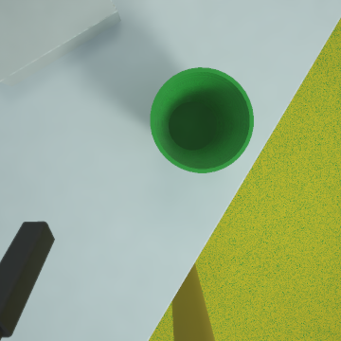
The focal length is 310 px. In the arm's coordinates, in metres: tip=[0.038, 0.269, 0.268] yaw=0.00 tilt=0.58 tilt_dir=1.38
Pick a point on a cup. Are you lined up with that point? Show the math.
Cup: pixel (202, 120)
Where the gripper would land: (177, 172)
Error right in the picture ≈ 0.024 m
Error up in the picture ≈ 0.049 m
Picture right, in the arm's axes = (cos(yaw), sin(yaw)) = (cos(0.00), sin(0.00)) = (1.000, 0.000)
Picture up, in the arm's axes = (-sin(yaw), cos(yaw)) = (0.000, 1.000)
Move = error right × picture right + error up × picture up = 0.024 × (1.000, 0.000) + 0.049 × (0.000, 1.000) = (0.024, 0.049) m
Goal = tip + move = (0.038, 0.269) + (0.024, 0.049) = (0.062, 0.318) m
Distance to move = √(0.024² + 0.049²) = 0.055 m
Lined up (within 0.02 m)? 0.055 ≥ 0.02, so no
